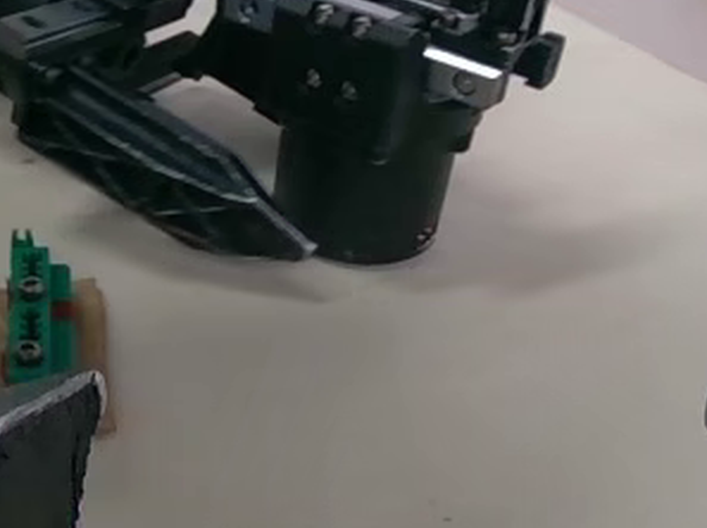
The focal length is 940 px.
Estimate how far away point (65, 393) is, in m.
0.095
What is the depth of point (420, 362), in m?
0.222
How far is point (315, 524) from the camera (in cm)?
18.0
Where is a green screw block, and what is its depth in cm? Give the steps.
Pixel: (44, 312)
Edges: (10, 308), (74, 308)
Size in the image = 74 - 10 = 64 px
Physical size ~ 1.3 cm
Depth = focal length * physical size / size in the image = 940 * 1.3 / 64 = 19.1 cm
